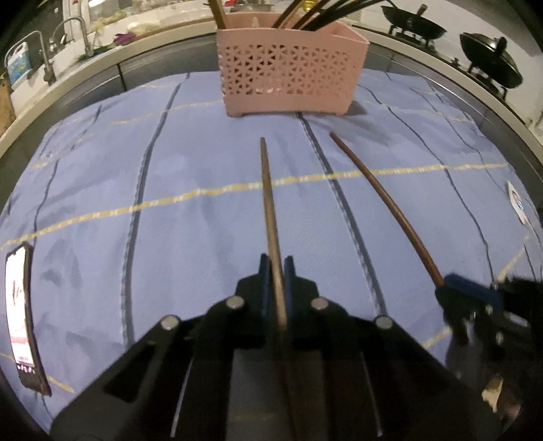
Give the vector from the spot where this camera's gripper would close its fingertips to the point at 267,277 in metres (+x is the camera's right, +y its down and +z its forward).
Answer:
(-0.003, -0.004, -0.030)

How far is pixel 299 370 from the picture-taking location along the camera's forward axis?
3.66 inches

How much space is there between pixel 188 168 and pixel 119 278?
10.5cm

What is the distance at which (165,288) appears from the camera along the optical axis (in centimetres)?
11.1

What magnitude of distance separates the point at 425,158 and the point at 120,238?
1.046ft

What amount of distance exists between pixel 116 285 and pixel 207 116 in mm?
195

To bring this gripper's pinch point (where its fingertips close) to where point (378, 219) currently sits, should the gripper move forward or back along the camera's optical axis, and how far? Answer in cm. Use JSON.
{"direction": "forward", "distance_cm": 2.1}

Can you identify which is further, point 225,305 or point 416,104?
point 416,104

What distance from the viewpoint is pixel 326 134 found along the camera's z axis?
8.08 inches

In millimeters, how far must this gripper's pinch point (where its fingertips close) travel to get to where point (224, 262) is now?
32

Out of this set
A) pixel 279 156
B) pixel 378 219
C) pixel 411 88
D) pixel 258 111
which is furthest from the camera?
pixel 411 88

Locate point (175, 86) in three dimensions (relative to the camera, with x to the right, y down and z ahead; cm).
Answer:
(-16.6, -21.6, 27.6)

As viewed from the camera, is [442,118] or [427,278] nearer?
[427,278]

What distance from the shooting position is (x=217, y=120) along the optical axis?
0.209 m

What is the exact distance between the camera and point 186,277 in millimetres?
117

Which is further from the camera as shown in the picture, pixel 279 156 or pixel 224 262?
pixel 279 156

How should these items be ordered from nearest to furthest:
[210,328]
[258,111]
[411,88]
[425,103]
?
[210,328]
[258,111]
[425,103]
[411,88]

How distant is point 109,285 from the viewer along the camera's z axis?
0.343 ft

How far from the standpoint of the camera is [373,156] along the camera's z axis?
192mm

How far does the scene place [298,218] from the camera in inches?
5.77

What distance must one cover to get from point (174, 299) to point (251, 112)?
0.201 metres

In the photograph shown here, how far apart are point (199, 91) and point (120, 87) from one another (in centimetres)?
37.5

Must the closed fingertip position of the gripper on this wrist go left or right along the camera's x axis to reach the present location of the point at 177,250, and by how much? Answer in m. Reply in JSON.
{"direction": "left", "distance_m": 0.064}

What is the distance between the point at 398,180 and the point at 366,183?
1.59 inches

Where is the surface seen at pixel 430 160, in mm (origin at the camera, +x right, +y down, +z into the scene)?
(191, -66, 199)

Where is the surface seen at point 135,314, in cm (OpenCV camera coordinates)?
(-8.6, 6.2, 9.8)

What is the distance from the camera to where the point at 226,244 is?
0.432 ft
